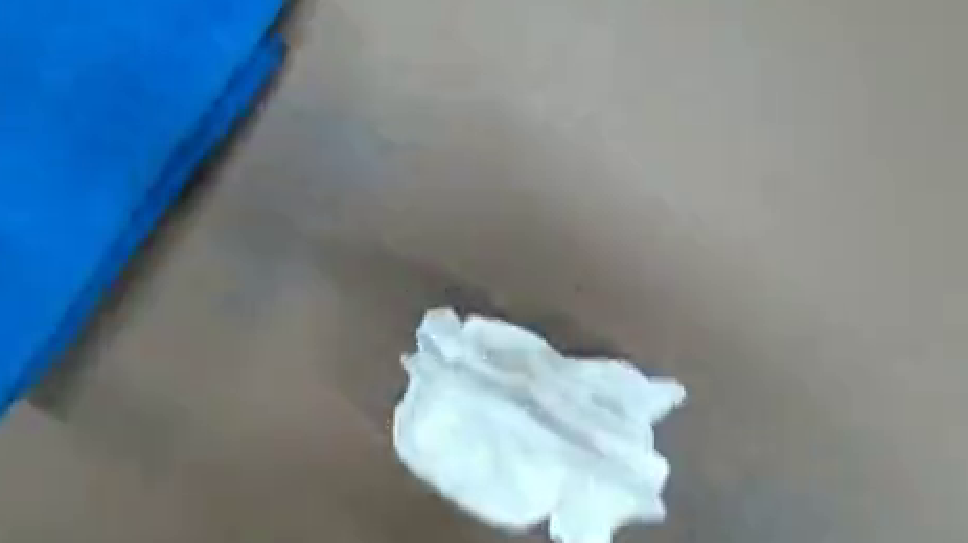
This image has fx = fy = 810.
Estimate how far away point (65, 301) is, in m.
0.26
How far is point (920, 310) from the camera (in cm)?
26.6
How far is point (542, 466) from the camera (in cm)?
27.6
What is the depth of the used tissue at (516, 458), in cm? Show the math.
Physical span ≈ 9.6 cm
Endpoints: (395, 418), (663, 507)
Span in the image = √((663 − 395)² + (507 − 418)²) = 282 px
Distance from the camera = focal length × physical span / span in the image = 810 × 9.6 / 282 = 27.6 cm
